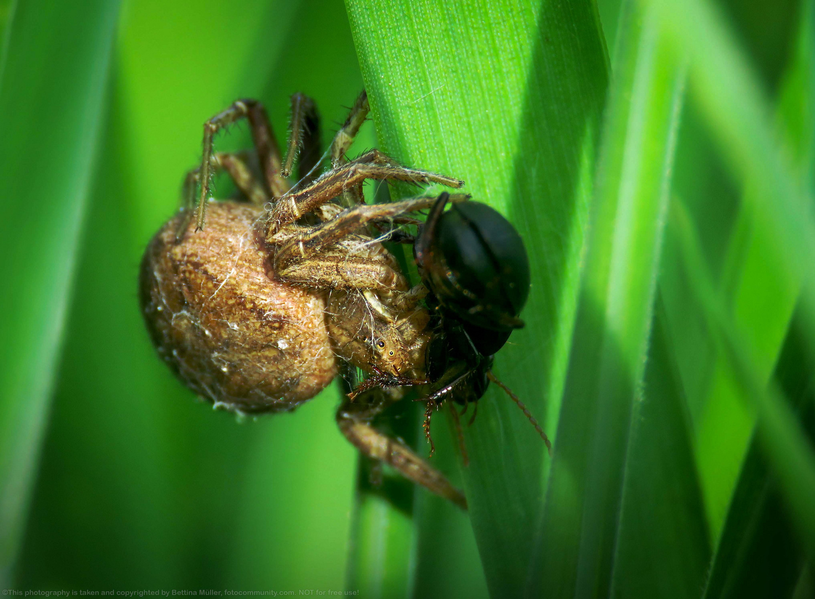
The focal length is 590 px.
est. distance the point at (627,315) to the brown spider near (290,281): 0.9 cm.
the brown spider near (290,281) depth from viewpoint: 1.5 cm.
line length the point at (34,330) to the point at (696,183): 1.8 cm.
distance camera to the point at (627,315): 0.9 cm.
